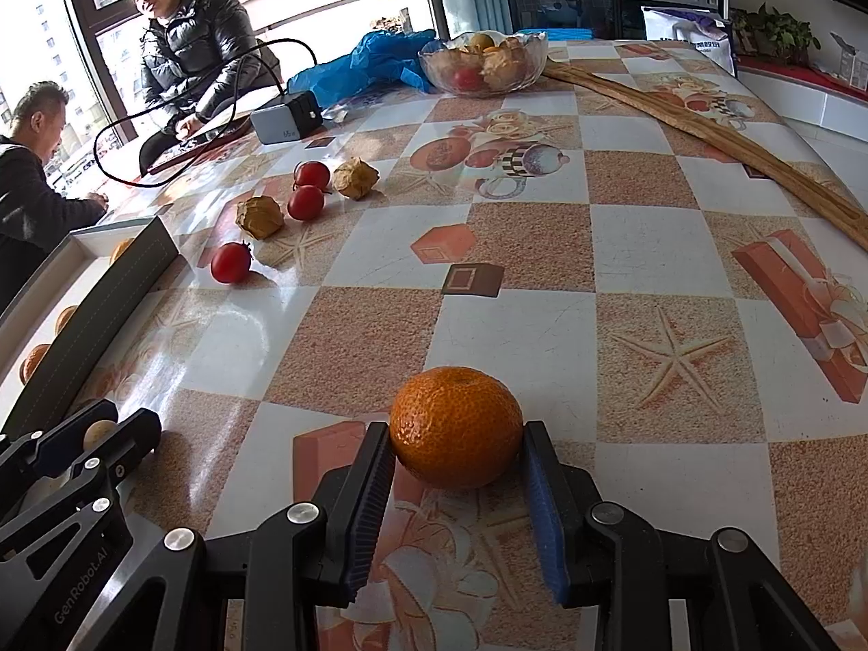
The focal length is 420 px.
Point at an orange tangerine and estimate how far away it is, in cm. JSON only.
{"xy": [457, 427], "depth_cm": 10.1}
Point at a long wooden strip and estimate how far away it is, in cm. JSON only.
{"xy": [754, 152], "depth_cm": 21.3}
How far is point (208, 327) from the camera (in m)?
0.194
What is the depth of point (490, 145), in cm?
27.4
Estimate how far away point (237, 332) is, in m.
0.186
